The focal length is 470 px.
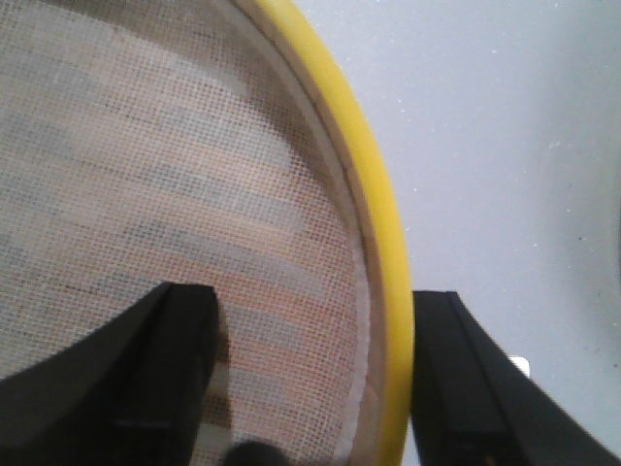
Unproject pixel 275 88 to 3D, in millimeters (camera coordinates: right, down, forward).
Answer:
(-9, -32, 123)

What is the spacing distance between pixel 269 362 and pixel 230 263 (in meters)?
0.029

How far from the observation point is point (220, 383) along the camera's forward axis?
13.0cm

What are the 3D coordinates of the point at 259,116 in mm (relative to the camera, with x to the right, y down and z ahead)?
(-14, -26, 129)

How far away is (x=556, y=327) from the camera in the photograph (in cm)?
16.8

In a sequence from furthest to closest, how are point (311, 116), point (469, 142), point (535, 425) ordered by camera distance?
point (469, 142) > point (311, 116) > point (535, 425)

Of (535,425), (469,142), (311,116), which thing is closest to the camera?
(535,425)

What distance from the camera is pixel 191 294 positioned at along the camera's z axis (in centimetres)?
10.8

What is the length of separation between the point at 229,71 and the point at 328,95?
0.039 metres

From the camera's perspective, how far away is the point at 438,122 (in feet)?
0.554

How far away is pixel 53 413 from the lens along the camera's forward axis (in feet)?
0.215

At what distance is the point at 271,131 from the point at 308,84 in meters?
0.025

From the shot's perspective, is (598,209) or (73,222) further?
(598,209)

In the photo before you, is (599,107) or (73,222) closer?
(73,222)

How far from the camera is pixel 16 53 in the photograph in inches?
5.30

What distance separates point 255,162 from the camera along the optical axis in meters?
0.131

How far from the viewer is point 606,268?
0.171 m

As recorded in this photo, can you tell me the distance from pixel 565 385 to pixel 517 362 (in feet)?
0.061

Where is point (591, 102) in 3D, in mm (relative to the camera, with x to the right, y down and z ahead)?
(102, -40, 174)

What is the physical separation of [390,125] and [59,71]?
0.104m

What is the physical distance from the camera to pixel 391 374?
0.323ft

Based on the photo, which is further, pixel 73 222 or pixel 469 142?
pixel 469 142

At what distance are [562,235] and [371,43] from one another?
96 millimetres
